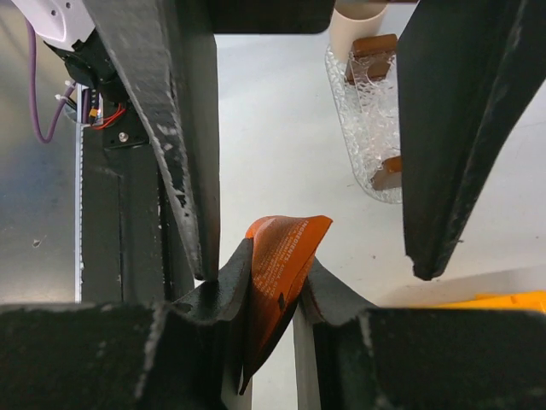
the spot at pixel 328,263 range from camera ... 45.1 cm
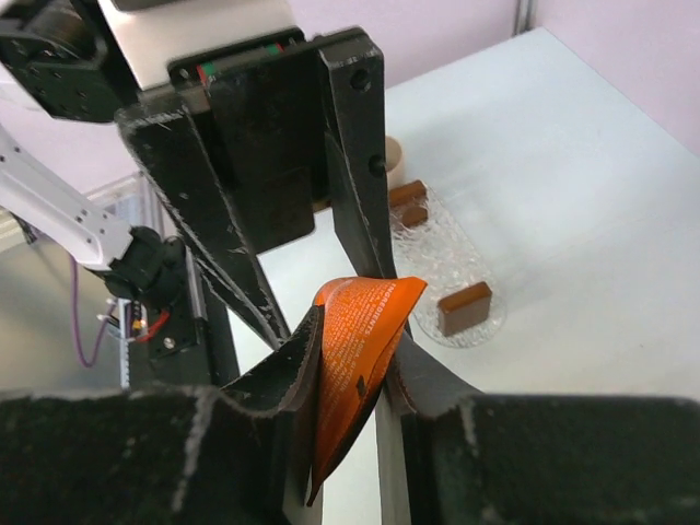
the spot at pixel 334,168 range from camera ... 18.8 cm
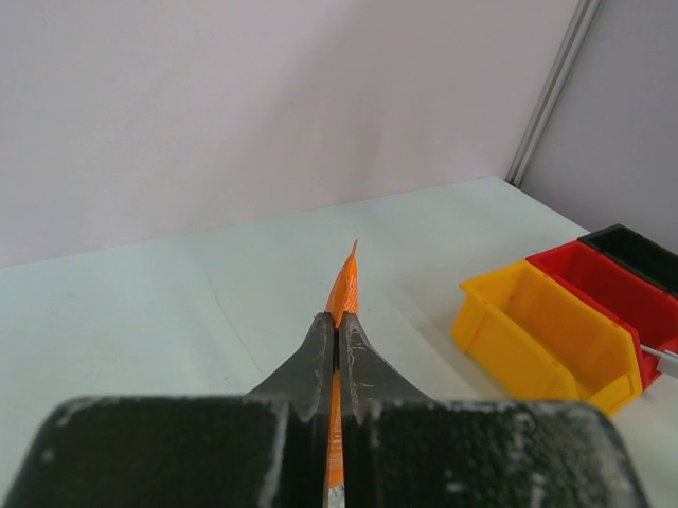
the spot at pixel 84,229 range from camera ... 49.2 cm
